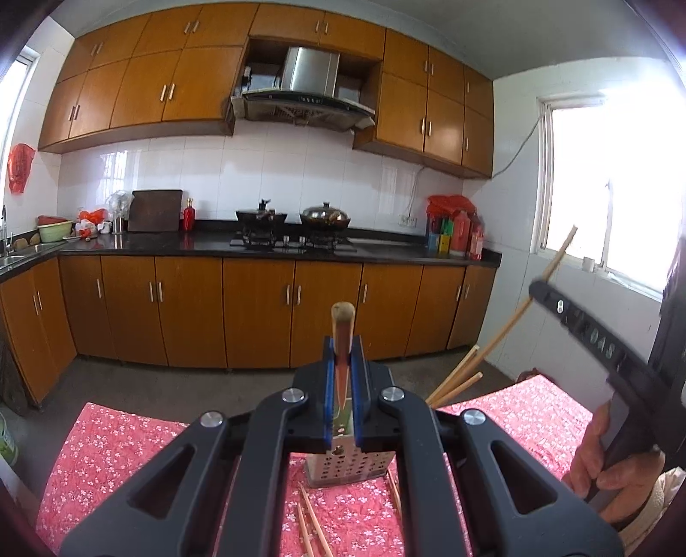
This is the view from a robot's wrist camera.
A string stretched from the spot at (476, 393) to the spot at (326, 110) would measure 2.0 m.
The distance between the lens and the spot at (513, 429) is 0.4 m.
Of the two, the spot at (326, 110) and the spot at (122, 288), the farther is the spot at (326, 110).
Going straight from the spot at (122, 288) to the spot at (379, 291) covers 1.5 m.
